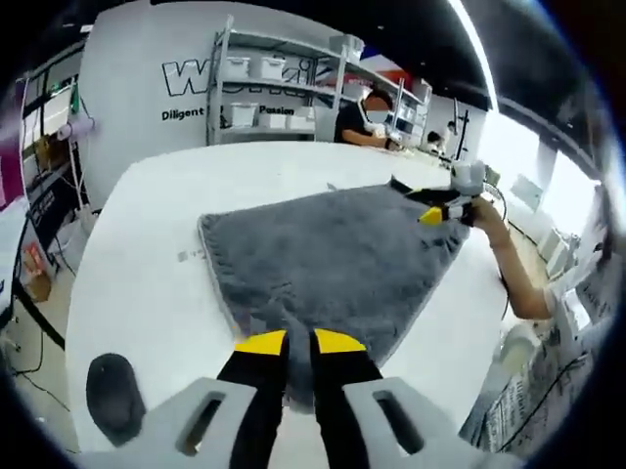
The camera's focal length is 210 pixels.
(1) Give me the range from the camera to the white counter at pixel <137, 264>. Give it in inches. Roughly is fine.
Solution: 9 in
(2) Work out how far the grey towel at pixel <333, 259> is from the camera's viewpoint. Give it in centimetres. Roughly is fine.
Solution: 29 cm
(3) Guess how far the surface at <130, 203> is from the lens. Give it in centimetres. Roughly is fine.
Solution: 36 cm
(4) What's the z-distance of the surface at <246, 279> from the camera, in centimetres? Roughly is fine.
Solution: 23 cm
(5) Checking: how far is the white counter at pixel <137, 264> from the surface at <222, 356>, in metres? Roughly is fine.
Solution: 0.19 m
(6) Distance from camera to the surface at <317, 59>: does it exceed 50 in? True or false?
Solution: true
